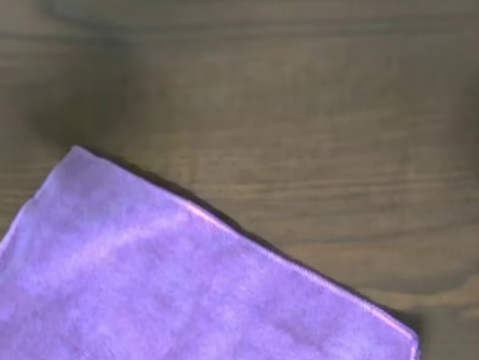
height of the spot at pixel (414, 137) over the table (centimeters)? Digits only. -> 0.0
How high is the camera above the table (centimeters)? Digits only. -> 32.0
